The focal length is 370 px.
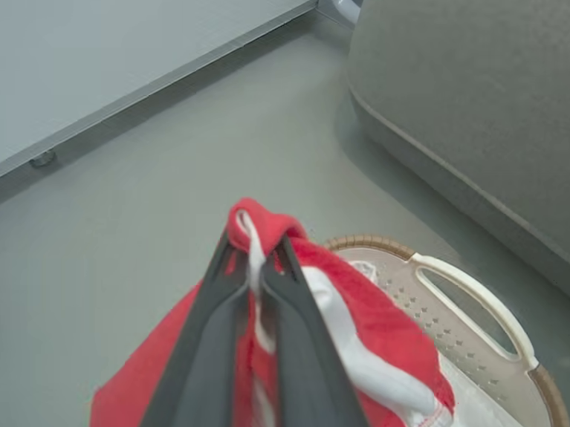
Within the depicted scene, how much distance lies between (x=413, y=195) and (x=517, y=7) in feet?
0.915

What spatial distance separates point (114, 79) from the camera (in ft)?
1.548

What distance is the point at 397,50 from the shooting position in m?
0.378

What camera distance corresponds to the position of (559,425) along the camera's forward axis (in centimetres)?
26.4

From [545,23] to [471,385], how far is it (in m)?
0.295

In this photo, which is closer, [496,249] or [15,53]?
[15,53]

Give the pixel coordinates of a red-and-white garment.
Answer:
(136, 411)

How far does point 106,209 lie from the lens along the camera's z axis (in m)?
0.495

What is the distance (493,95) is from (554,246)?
16.3 cm

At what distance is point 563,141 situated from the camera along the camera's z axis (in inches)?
12.14

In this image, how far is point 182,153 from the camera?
1.806 ft

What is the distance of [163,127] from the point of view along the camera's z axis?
57.6 cm

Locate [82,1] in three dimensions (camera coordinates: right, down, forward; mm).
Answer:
(-230, -244, 379)

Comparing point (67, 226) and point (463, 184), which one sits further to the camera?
point (67, 226)

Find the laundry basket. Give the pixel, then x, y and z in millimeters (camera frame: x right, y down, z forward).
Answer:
(436, 324), at (136, 99, 340)

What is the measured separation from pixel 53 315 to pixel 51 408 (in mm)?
105

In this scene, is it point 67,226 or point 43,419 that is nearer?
point 43,419

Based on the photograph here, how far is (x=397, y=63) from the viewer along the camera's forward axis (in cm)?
38.7

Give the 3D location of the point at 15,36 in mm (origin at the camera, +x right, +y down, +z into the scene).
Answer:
(-292, -195, 351)
